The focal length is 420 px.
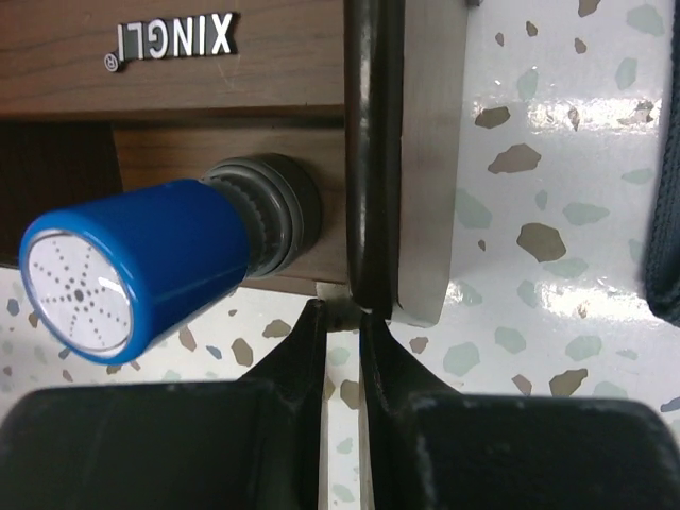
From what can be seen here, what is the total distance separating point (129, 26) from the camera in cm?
7.3

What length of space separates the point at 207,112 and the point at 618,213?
0.552ft

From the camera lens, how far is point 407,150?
0.218 feet

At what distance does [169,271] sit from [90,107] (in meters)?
0.04

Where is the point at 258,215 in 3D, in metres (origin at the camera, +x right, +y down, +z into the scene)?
(-0.020, -0.010, 0.095)

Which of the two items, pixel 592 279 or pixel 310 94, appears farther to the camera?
pixel 592 279

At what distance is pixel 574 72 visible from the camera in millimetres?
163

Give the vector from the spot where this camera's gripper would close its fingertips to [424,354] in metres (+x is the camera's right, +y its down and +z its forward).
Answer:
(0.041, 0.030, 0.068)

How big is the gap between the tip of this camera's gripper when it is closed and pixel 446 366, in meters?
0.09

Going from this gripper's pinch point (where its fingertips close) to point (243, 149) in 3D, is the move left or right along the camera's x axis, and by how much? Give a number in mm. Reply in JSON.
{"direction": "left", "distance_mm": 29}

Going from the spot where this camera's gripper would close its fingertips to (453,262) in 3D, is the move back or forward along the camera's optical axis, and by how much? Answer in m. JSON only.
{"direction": "forward", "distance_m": 0.050}

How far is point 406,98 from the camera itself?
2.48 inches

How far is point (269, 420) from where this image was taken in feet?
0.13

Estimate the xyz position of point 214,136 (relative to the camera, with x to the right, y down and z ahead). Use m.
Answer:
(-0.039, -0.036, 0.121)

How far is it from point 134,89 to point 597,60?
0.17 m

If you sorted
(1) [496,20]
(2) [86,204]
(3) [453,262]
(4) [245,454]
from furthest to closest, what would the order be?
(3) [453,262] > (1) [496,20] > (2) [86,204] > (4) [245,454]

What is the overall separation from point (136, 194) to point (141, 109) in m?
0.02

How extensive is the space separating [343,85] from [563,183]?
14.3 centimetres

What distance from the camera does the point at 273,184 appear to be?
103mm

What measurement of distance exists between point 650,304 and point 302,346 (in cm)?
15.4

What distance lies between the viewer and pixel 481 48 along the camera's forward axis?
17.1 cm

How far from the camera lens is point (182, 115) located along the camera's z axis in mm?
80

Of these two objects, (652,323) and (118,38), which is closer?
(118,38)

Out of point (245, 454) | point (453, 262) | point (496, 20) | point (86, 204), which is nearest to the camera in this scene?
point (245, 454)

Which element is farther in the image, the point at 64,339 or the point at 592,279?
the point at 592,279

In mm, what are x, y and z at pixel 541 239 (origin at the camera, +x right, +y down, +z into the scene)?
(85, -10, 184)

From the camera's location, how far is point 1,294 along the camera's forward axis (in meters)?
0.31
